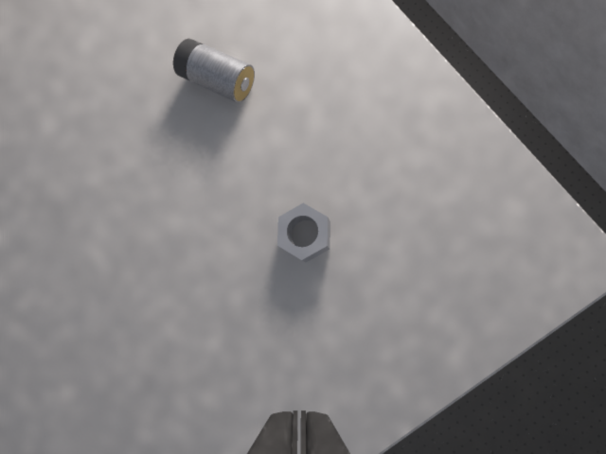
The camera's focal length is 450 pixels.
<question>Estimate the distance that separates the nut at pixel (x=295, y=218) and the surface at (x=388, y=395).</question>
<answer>14.9cm</answer>
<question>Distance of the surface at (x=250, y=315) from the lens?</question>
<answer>36.3cm</answer>
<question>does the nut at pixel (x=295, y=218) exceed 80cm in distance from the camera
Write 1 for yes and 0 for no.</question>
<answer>0</answer>
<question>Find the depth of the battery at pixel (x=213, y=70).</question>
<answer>36.9cm</answer>
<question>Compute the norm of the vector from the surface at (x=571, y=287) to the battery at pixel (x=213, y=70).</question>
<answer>31.9cm</answer>
